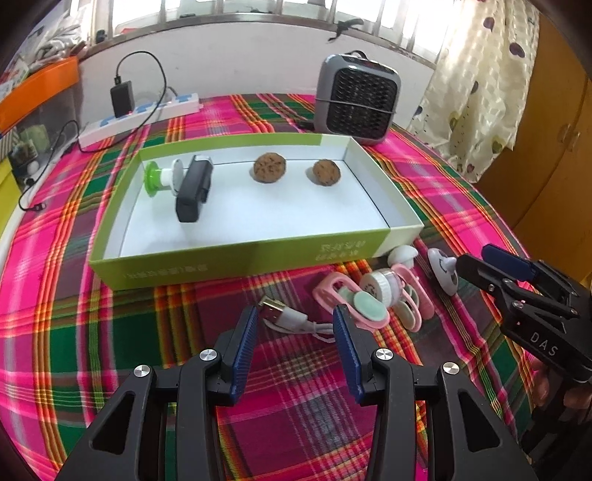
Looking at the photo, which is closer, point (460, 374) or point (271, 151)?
point (460, 374)

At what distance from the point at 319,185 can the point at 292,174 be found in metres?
0.031

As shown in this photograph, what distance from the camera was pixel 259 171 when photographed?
0.204 meters

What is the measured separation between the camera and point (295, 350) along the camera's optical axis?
0.124m

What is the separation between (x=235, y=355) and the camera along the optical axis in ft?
0.252

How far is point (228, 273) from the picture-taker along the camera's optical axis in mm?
142

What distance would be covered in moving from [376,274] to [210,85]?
564 millimetres

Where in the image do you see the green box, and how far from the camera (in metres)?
[257,255], 0.135 metres

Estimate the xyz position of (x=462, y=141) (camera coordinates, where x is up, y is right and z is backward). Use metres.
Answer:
(0.366, 0.598, -0.608)

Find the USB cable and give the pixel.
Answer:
[291, 318]

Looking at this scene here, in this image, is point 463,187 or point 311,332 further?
point 463,187

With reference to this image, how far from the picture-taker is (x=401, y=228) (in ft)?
0.500

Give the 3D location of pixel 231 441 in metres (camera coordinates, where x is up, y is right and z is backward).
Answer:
(-0.106, -0.035, -0.083)

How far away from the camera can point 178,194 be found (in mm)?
157

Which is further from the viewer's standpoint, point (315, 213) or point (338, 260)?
point (315, 213)

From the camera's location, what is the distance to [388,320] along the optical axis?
0.120m

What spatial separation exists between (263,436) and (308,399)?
1.34 inches

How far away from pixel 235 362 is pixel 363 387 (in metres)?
0.047

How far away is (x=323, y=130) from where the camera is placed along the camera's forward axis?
0.294 metres
